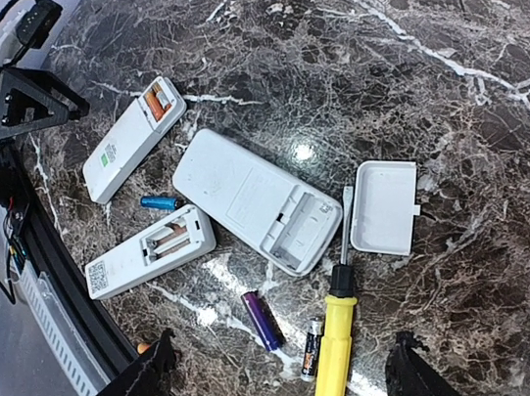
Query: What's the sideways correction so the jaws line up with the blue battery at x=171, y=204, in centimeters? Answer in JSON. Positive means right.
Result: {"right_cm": -8.7}
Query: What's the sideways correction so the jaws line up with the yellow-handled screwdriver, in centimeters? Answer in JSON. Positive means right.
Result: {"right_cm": 3.5}
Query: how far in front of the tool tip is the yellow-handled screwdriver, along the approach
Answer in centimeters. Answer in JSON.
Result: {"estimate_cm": 7.7}
